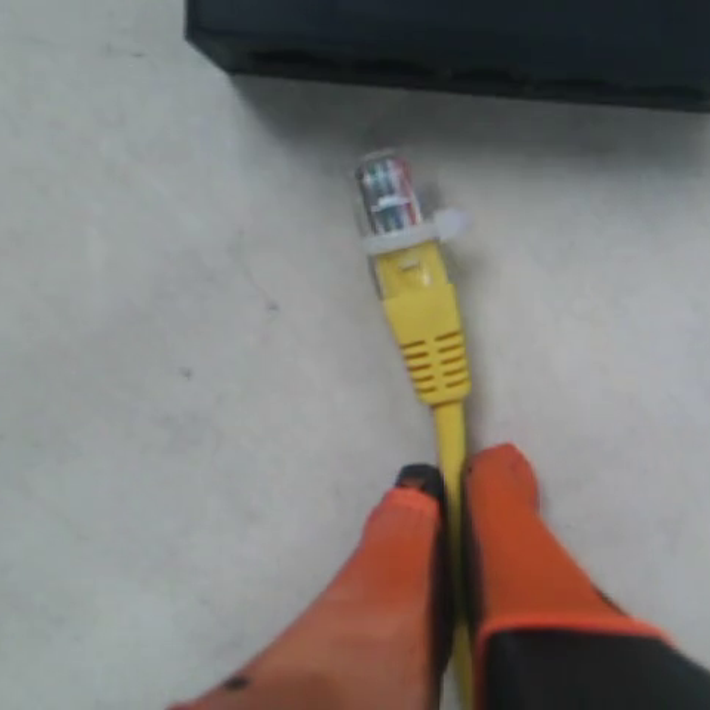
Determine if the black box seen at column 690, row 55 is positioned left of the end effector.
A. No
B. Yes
A. No
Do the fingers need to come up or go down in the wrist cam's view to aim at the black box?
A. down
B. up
B. up
